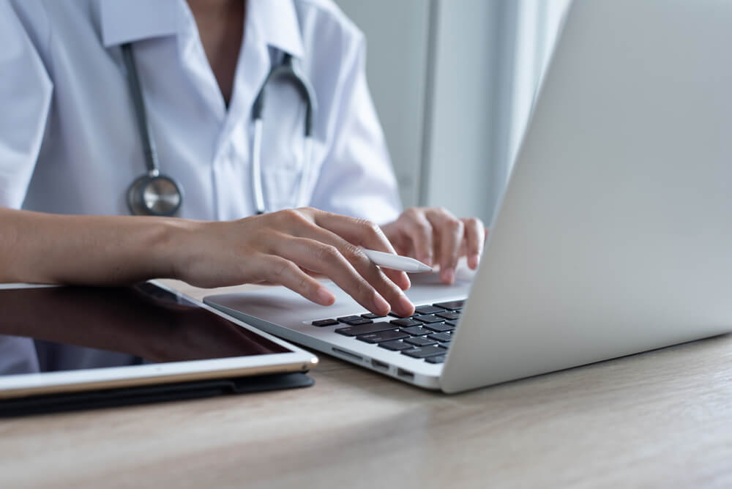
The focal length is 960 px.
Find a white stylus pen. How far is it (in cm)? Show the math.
Position in the image: (396, 262)
Edge pixels: (364, 252), (431, 270)
Apparent size = sqrt((431 - 364)^2 + (270 - 252)^2) = 69 px
Physical size ≈ 4.4 cm
Distance from the camera = focal length * physical size / apparent size = 960 * 4.4 / 69 = 61.2 cm
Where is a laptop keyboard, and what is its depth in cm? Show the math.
Position in the image: (404, 331)
Edge pixels: (312, 323), (454, 331)
Apparent size = sqrt((454 - 312)^2 + (331 - 323)^2) = 142 px
Physical size ≈ 8.3 cm
Distance from the camera = focal length * physical size / apparent size = 960 * 8.3 / 142 = 56.1 cm
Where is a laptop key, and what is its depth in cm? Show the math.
Position in the image: (365, 329)
Edge pixels: (335, 331), (394, 326)
Apparent size = sqrt((394 - 335)^2 + (331 - 326)^2) = 59 px
Physical size ≈ 3.5 cm
Distance from the camera = focal length * physical size / apparent size = 960 * 3.5 / 59 = 56.9 cm
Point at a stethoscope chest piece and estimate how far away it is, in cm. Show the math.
Position in the image: (154, 195)
Edge pixels: (127, 195), (182, 195)
Apparent size = 182 - 127 = 55 px
Physical size ≈ 5.4 cm
Distance from the camera = focal length * physical size / apparent size = 960 * 5.4 / 55 = 94.3 cm
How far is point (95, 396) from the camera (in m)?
0.47
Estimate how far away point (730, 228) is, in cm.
54.6
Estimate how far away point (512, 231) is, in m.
0.46
